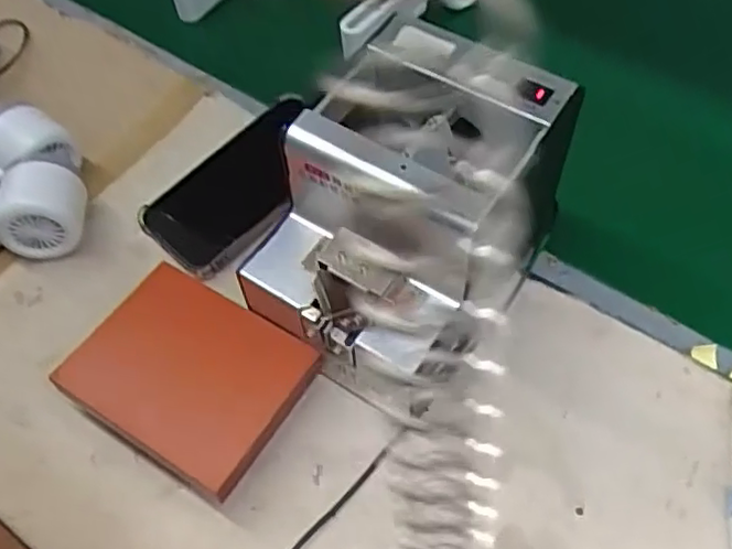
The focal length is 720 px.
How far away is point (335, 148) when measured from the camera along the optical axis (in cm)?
39.0

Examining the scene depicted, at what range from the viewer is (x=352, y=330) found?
404 millimetres

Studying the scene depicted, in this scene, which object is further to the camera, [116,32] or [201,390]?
[116,32]

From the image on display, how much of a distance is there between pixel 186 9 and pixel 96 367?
42.7 centimetres

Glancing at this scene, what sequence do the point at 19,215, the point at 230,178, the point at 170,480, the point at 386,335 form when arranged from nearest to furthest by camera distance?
the point at 386,335
the point at 170,480
the point at 19,215
the point at 230,178

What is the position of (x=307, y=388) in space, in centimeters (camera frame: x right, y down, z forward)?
(-3.7, 7.1, 44.8)

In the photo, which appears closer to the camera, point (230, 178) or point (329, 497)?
point (329, 497)

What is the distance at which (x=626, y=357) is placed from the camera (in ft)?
1.523

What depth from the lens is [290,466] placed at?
0.427 metres

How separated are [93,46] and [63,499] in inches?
17.85

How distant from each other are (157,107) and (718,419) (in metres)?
0.528

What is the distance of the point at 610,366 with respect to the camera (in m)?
0.462

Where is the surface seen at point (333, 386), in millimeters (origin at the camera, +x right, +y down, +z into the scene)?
(-21, 72, 461)

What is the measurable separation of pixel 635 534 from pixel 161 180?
0.414m

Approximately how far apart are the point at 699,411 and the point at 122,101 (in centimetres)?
56.2

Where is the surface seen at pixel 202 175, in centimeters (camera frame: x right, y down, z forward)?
(-12.8, -7.7, 56.5)

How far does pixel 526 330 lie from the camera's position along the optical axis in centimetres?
48.2

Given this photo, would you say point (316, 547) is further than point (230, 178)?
No

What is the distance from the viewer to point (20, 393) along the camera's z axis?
47.7cm

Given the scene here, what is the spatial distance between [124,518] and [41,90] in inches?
19.49

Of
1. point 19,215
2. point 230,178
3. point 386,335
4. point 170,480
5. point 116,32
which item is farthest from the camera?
point 116,32

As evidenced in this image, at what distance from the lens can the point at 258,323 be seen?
1.504 ft

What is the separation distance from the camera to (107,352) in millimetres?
457
